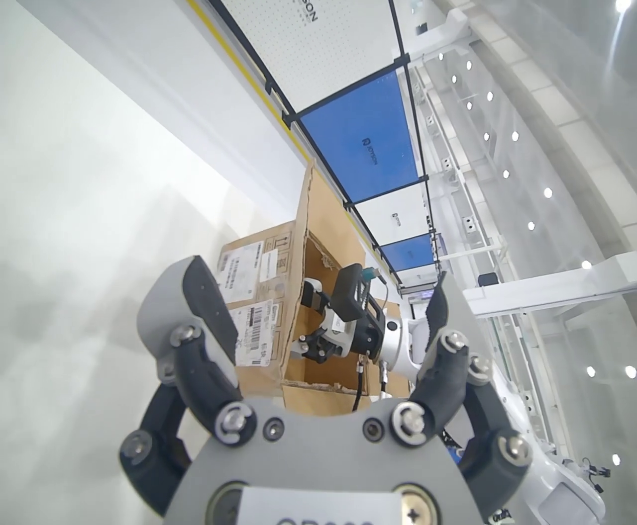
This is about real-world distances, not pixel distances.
The distance from point (414, 136) to point (377, 349) is 9 ft.
Depth comparison of point (495, 59) and point (377, 40): the farther is point (495, 59).
Point (131, 245) sits 1 ft from the camera.
The z-distance from the camera to point (400, 44) is 6 ft.
